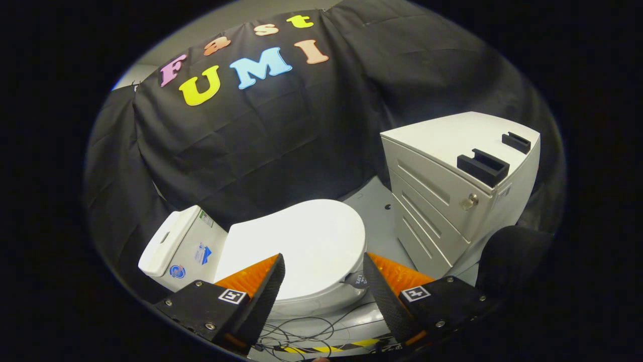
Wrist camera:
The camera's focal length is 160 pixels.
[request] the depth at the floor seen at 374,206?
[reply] 100.9 centimeters
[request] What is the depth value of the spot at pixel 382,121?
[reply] 100.1 centimeters
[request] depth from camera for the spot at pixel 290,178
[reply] 106.3 centimeters
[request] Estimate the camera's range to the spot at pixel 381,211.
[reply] 94.7 centimeters
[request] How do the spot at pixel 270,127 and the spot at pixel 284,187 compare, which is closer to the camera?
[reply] the spot at pixel 270,127
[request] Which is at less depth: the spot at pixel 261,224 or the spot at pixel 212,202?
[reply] the spot at pixel 261,224
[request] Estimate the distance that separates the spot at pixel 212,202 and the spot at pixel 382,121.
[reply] 133.3 centimeters
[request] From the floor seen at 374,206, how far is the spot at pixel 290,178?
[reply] 58.3 centimeters
